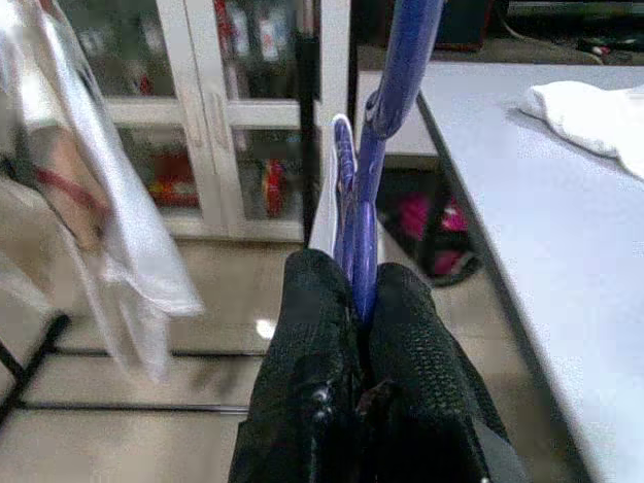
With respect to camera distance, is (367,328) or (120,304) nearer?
(367,328)

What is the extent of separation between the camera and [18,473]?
85.0 centimetres

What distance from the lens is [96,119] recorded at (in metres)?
0.419

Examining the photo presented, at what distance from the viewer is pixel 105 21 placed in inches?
39.33

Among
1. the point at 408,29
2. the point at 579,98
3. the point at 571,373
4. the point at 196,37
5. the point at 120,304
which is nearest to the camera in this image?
the point at 408,29

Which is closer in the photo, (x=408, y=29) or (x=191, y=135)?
(x=408, y=29)

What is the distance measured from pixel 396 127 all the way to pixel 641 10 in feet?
4.458

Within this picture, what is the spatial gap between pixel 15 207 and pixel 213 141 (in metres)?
0.557

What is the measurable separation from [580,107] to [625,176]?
0.088 m

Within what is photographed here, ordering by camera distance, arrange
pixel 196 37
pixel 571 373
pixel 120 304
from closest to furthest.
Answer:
pixel 571 373, pixel 120 304, pixel 196 37

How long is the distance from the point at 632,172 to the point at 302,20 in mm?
377

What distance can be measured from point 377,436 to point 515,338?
0.172 m

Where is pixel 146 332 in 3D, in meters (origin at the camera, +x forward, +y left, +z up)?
(0.643, 0.272, -0.140)

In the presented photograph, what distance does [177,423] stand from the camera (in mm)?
916

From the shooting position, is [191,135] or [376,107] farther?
[191,135]

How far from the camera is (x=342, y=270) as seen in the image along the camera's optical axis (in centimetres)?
8.6

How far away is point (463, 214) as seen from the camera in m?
0.303

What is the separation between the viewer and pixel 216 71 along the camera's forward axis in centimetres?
100.5

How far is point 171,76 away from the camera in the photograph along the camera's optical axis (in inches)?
41.84

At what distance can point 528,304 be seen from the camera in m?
0.212

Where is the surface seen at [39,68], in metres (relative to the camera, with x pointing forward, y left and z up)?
(0.395, 0.272, 0.167)

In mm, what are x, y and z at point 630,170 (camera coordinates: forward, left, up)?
(324, -240, 55)

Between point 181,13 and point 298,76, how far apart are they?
1.879ft
